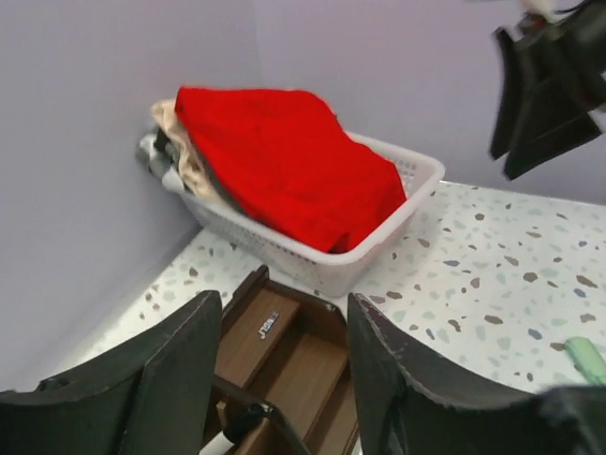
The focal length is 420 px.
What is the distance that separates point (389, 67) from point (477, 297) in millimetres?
416

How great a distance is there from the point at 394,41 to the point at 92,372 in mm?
719

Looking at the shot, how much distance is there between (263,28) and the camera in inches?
30.05

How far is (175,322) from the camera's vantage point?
4.33 inches

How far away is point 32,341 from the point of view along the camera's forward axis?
46.6 cm

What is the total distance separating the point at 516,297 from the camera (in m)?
0.52

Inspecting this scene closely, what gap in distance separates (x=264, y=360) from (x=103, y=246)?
1.051ft

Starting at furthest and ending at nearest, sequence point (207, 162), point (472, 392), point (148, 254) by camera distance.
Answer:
point (148, 254) > point (207, 162) > point (472, 392)

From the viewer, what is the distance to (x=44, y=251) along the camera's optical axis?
46.1 cm

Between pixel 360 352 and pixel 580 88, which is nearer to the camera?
pixel 360 352

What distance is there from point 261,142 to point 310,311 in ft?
0.94

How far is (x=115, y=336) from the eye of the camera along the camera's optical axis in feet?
1.67

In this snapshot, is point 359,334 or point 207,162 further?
point 207,162

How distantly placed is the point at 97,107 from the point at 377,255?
0.39 metres

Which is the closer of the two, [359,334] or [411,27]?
[359,334]

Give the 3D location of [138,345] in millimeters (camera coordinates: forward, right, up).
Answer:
(94, -37, -27)

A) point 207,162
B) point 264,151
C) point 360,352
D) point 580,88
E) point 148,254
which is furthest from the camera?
point 148,254

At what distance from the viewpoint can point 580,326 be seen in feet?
1.56

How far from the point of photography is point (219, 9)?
659 millimetres

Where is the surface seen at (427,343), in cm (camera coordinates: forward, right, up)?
(47.3, 14.2, -13.3)

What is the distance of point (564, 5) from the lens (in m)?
0.57

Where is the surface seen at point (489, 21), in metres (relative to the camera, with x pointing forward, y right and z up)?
(0.617, 0.278, 0.306)

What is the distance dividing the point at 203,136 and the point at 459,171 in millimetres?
475
